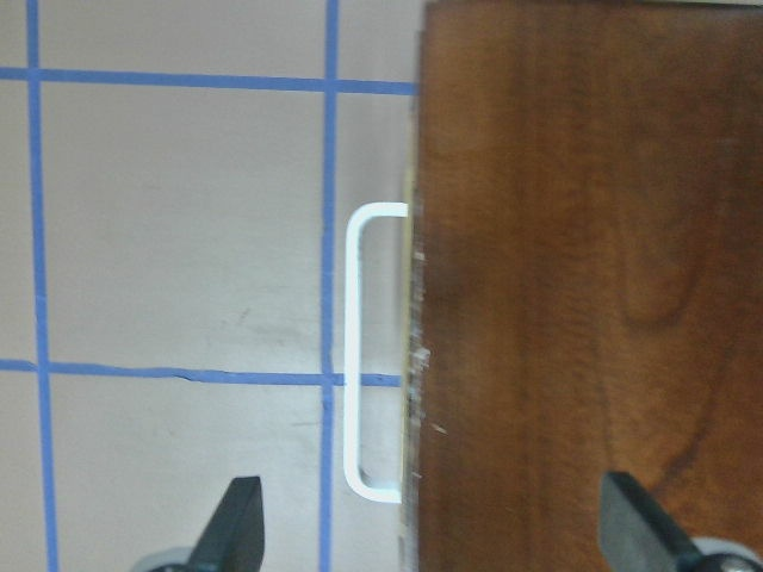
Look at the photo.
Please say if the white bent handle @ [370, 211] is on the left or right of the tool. left
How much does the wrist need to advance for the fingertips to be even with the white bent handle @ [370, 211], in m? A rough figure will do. 0.30
